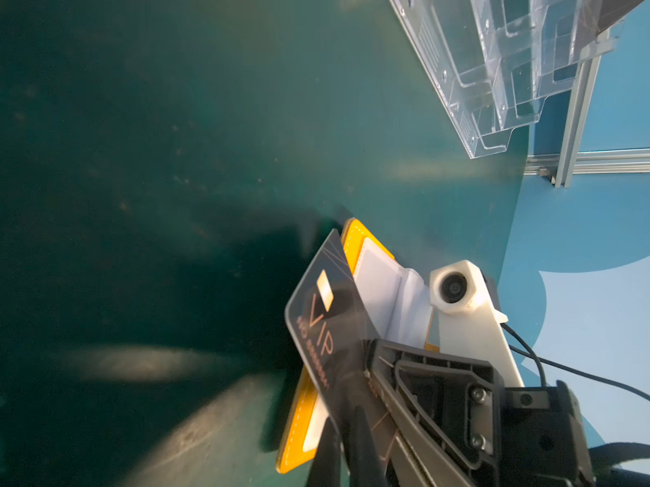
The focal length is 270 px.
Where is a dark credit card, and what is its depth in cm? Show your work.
Position in the image: (334, 332)
Edges: (308, 267), (385, 464)
Size in pixels = sqrt((385 - 308)^2 + (464 - 267)^2) = 212 px
Physical size: about 7.5 cm
Distance = focal length * physical size / size in pixels = 270 * 7.5 / 212 = 9.6 cm
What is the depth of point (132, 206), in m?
0.06
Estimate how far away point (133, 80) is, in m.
0.06
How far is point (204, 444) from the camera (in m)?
0.09
